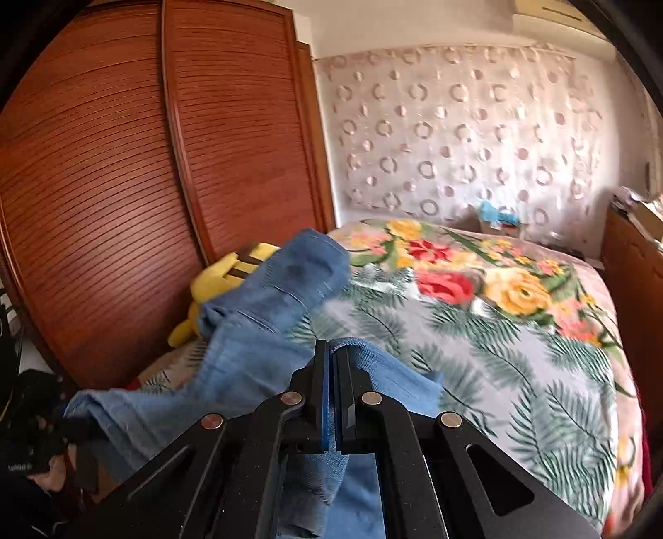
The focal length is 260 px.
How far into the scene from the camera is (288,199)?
3.656 ft

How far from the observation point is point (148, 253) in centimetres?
65.4

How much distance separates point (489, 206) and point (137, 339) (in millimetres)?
2165

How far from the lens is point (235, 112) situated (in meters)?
0.756

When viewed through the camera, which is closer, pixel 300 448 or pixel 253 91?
pixel 300 448

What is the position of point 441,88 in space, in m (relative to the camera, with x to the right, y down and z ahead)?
(0.802, -1.401, 1.302)

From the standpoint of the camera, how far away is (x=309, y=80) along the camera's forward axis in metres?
1.017

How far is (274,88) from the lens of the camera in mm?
858

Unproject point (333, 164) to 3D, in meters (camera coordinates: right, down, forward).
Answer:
(0.048, -1.084, 2.136)

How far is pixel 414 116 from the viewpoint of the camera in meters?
1.536

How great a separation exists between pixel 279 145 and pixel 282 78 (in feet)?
1.145

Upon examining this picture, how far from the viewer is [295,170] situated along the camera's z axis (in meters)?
1.112

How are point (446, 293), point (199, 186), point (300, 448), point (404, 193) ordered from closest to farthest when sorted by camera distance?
point (300, 448) < point (199, 186) < point (446, 293) < point (404, 193)

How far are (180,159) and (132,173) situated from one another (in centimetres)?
16.9

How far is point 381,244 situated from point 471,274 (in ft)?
1.515

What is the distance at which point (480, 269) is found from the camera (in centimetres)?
97.8

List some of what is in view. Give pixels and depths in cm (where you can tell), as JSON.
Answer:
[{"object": "wooden wardrobe doors", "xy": [124, 186], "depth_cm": 53.1}, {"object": "pants", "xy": [265, 331]}, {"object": "bed", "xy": [517, 331]}]

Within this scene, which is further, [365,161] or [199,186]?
[365,161]
